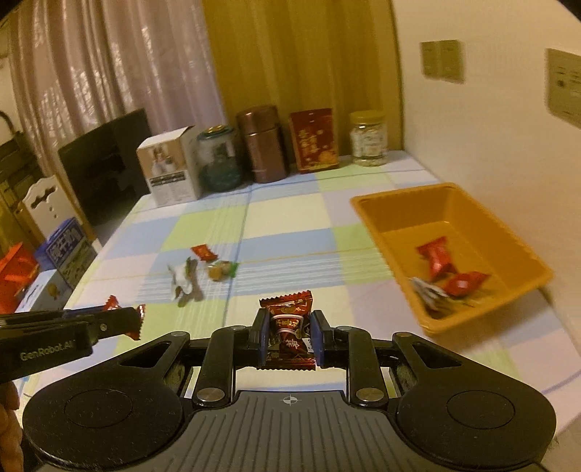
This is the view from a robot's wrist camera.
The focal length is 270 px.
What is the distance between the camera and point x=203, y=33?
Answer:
1.083 m.
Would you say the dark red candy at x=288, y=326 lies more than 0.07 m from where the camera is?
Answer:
Yes.
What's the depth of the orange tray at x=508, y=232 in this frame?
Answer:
0.297 m.
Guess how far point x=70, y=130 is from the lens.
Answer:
1.285 m.
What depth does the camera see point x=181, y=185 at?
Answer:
0.662 m.
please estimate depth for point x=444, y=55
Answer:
0.377 m.
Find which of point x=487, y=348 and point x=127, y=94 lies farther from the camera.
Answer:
Point x=127, y=94.
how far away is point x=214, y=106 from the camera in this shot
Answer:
1.366 m.
